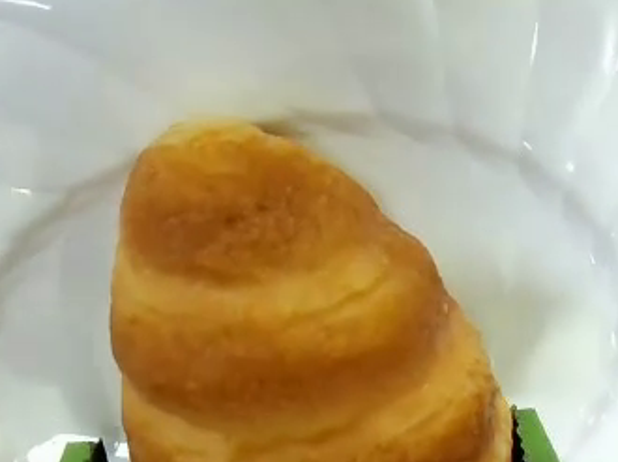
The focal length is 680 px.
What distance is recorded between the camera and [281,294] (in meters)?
0.08

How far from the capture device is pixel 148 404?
0.09 m

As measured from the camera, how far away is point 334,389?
8.7 cm

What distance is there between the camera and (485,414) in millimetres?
104

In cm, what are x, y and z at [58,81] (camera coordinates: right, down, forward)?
(-3.3, -2.1, 8.6)

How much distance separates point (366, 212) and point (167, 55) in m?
0.03

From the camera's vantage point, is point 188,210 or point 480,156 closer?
point 188,210

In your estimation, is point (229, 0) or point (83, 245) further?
point (83, 245)

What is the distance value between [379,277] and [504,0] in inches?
1.61

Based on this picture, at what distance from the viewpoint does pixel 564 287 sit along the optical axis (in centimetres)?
12.0

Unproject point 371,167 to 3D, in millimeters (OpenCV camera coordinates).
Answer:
(10, -10, 103)

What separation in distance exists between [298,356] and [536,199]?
0.05m

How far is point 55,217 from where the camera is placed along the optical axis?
0.329 ft

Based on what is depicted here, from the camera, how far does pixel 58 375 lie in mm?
122

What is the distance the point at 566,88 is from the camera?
0.311 ft

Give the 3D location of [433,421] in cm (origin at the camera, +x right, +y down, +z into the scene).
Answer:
(1.8, 2.7, 9.5)

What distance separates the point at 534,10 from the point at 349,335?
0.05 metres

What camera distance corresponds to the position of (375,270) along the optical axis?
88mm

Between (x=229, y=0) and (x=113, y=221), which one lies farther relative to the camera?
(x=113, y=221)

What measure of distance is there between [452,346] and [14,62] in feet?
0.24

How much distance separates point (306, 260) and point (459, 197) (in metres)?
0.03
